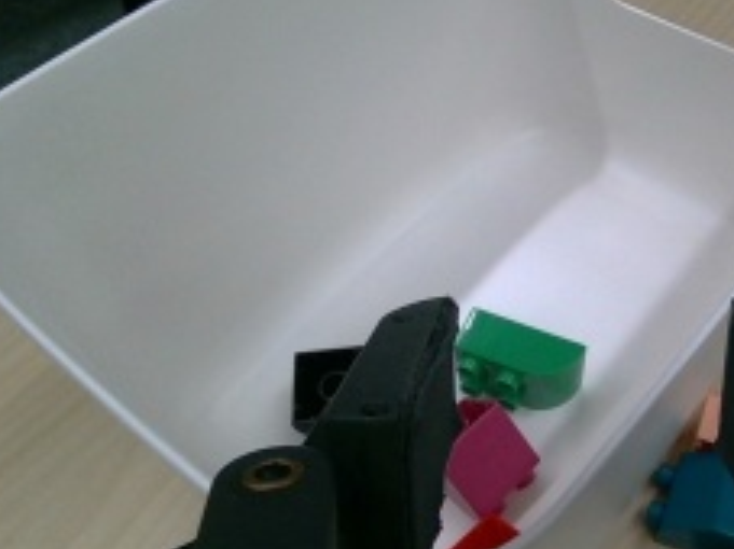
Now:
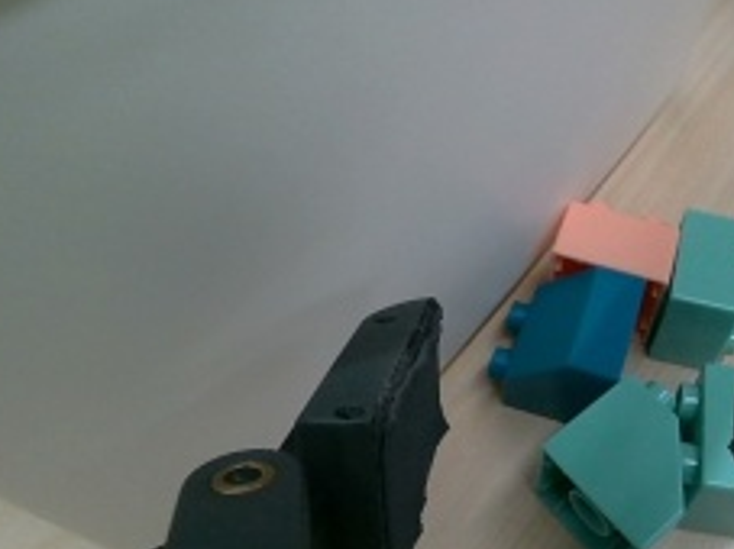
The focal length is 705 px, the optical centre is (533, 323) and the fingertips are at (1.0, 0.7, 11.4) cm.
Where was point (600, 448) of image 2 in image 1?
out of view
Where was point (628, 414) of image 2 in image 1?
out of view
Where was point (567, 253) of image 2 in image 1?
[706, 437]
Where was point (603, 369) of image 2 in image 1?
out of view
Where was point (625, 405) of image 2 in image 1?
out of view
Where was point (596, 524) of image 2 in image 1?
out of view
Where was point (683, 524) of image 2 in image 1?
out of view
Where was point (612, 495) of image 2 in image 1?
out of view
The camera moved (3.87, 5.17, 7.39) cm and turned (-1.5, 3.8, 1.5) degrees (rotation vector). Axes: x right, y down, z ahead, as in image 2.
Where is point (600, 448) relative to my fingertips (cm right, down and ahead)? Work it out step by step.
In image 1: out of view, so can't triangulate
Estimated depth: about 15.7 cm
Right of the camera = (x - centre x) * depth / focal length = (600 - 533) * 15.7 / 705 = 1.5 cm
Down from the camera = (y - centre y) * depth / focal length = (448 - 323) * 15.7 / 705 = 2.8 cm
Offset = (right, down, depth) - fingertips = (1.5, 2.8, 15.7) - (1.0, 0.7, 11.4) = (0.5, 2.1, 4.3) cm
Between the fingers? no
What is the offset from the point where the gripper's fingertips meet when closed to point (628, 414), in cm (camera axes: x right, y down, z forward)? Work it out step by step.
In image 1: out of view, so can't triangulate
Estimated depth: about 16.1 cm
Right of the camera = (x - centre x) * depth / focal length = (628 - 533) * 16.1 / 705 = 2.2 cm
Down from the camera = (y - centre y) * depth / focal length = (414 - 323) * 16.1 / 705 = 2.1 cm
Offset = (right, down, depth) - fingertips = (2.2, 2.1, 16.1) - (1.0, 0.7, 11.4) = (1.2, 1.4, 4.7) cm
Between the fingers? no
